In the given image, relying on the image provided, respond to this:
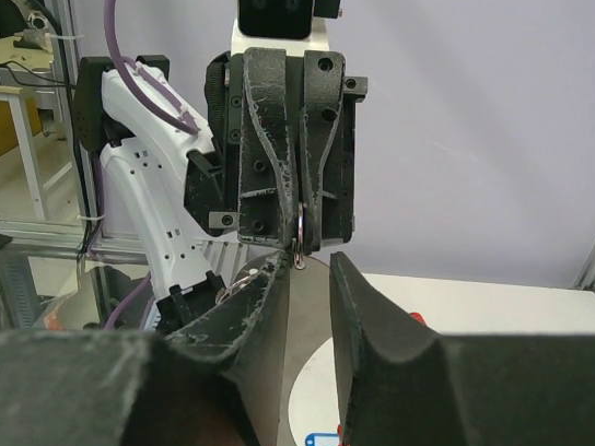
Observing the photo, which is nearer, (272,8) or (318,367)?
(272,8)

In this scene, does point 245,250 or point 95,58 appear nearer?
point 95,58

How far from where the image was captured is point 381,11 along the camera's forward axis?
0.64 m

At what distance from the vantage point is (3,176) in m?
2.48

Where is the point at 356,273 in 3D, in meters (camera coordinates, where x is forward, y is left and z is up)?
(0.121, -0.017, -0.014)

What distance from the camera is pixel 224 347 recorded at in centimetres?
7.2

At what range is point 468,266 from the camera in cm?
88.1

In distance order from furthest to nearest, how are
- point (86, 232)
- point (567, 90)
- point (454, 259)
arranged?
point (454, 259) > point (86, 232) > point (567, 90)

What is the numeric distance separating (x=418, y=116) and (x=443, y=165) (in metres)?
0.11

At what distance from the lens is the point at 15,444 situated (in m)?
0.03

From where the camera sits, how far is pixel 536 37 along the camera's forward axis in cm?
65.0

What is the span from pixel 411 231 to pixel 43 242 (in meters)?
0.70

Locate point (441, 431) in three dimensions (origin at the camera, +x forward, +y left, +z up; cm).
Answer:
(3.4, -1.2, -1.7)

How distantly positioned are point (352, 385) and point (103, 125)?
50.0 cm

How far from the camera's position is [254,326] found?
0.08 meters

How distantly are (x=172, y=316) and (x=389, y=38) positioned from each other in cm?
51.7

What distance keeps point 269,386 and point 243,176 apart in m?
0.14

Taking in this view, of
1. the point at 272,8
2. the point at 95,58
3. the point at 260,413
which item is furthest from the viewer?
the point at 95,58

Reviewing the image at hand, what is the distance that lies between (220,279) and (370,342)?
468mm

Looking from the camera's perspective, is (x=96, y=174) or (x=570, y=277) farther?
(x=570, y=277)

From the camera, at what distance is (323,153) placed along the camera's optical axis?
18.1 centimetres

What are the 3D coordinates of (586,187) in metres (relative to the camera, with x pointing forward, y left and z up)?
(0.784, -0.553, 0.068)

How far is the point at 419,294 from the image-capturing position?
77.5 centimetres
